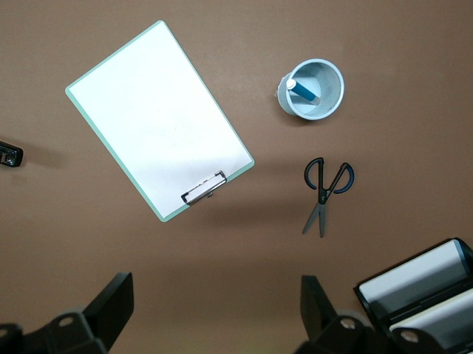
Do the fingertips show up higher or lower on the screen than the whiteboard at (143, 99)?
lower
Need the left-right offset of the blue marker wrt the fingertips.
93 mm right
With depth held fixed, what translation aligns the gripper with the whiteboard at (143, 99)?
161 mm left and 162 mm up
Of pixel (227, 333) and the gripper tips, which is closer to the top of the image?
the gripper tips
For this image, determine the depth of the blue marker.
414 mm
